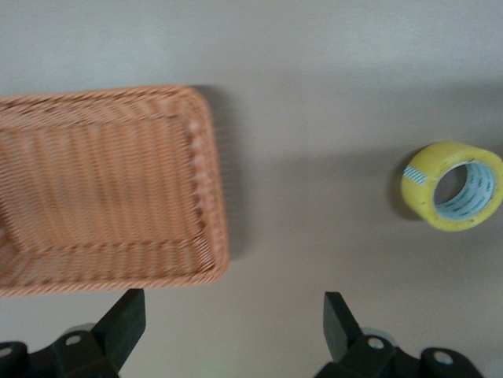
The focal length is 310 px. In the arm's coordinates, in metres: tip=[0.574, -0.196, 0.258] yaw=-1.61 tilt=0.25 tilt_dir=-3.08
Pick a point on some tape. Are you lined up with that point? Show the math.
Tape: at (479, 198)
Where the gripper would land: (240, 174)
Offset right in the picture ≈ 0.312 m
Offset up in the picture ≈ -0.033 m
Picture right, in the arm's axes = (cos(yaw), sin(yaw)) = (cos(-1.61), sin(-1.61)) = (-0.039, -0.999)
Picture up, in the arm's axes = (-sin(yaw), cos(yaw)) = (0.999, -0.039)
Move = offset right × picture right + offset up × picture up = 0.312 × (-0.039, -0.999) + (-0.033) × (0.999, -0.039) = (-0.045, -0.310) m
Target = tip + move = (0.574, -0.196) + (-0.045, -0.310) = (0.529, -0.506) m
Distance to move = √((-0.045)² + (-0.310)²) = 0.313 m
Lined up (within 0.02 m)? 0.313 ≥ 0.02, so no
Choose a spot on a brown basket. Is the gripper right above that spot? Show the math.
Brown basket: at (112, 200)
Where the gripper would land: (240, 174)
Offset right in the picture ≈ -0.176 m
Offset up in the picture ≈ -0.031 m
Picture right, in the arm's axes = (cos(yaw), sin(yaw)) = (cos(-1.61), sin(-1.61)) = (-0.039, -0.999)
Picture up, in the arm's axes = (-sin(yaw), cos(yaw)) = (0.999, -0.039)
Move = offset right × picture right + offset up × picture up = -0.176 × (-0.039, -0.999) + (-0.031) × (0.999, -0.039) = (-0.024, 0.177) m
Target = tip + move = (0.574, -0.196) + (-0.024, 0.177) = (0.550, -0.019) m
Distance to move = √((-0.024)² + 0.177²) = 0.179 m
Lined up (within 0.02 m)? 0.179 ≥ 0.02, so no
